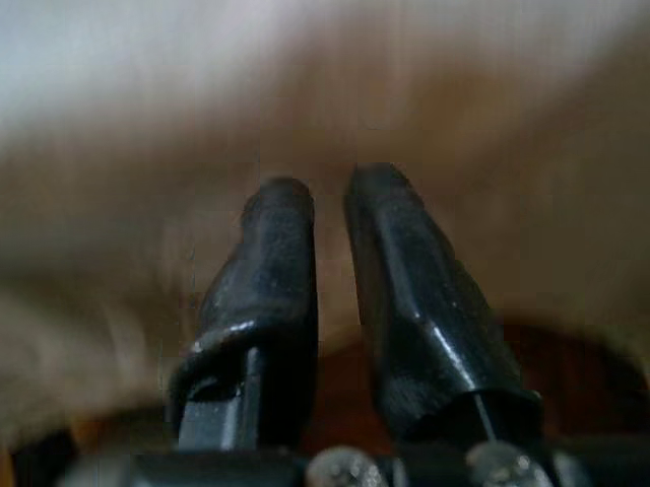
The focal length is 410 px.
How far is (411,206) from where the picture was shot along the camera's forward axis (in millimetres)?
72

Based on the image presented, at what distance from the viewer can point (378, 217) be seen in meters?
0.07

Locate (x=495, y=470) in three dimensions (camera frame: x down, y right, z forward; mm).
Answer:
(31, 22, 53)

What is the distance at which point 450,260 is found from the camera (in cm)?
6.3

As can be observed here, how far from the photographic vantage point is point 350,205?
0.288ft

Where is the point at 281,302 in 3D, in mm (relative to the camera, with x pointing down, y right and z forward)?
(9, -6, 57)

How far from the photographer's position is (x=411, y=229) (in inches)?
2.57

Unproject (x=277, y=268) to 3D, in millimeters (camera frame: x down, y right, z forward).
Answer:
(4, -7, 60)

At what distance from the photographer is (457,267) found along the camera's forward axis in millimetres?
63

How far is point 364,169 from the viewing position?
3.56 inches

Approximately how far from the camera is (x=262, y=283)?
0.06 m

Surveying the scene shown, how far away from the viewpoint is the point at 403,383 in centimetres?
6.1
